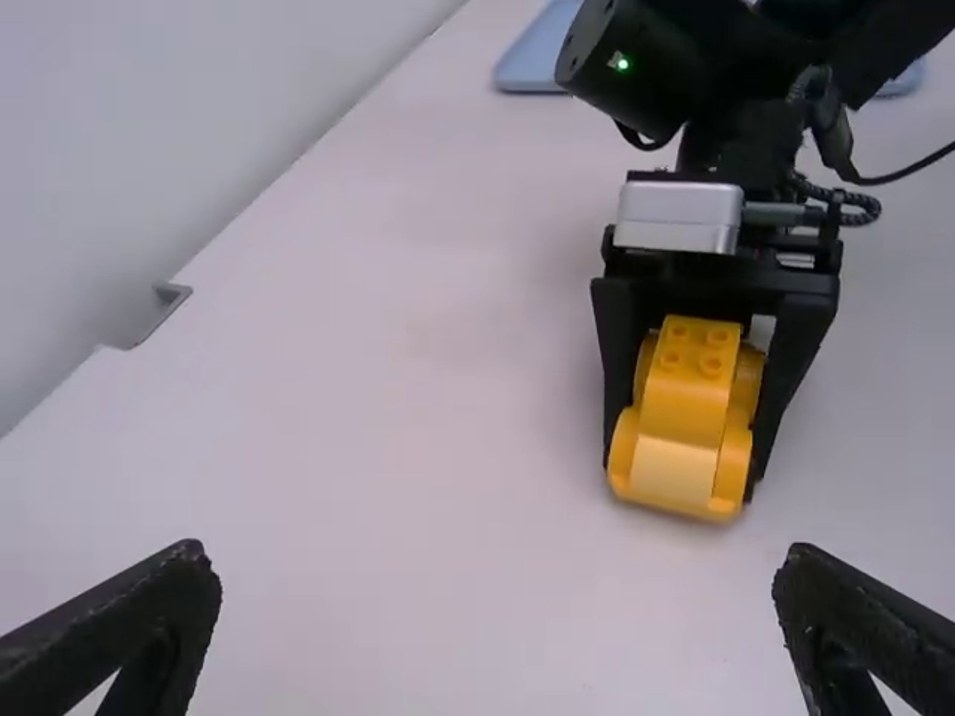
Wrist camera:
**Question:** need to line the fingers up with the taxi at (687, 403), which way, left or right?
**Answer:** Right

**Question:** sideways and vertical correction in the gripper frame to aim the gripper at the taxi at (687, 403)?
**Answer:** Right: 7.8 centimetres, down: 4.5 centimetres

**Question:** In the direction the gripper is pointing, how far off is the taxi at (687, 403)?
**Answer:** Roughly 13.3 centimetres

